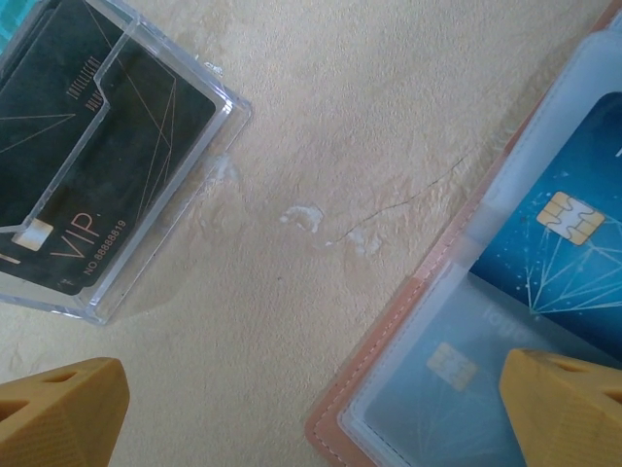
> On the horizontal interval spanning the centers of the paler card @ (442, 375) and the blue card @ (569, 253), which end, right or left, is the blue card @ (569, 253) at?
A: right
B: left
A
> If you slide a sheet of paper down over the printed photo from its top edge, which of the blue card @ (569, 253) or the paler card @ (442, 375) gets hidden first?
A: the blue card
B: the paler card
A
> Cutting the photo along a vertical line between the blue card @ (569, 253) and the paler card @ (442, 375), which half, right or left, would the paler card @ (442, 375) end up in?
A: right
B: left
B
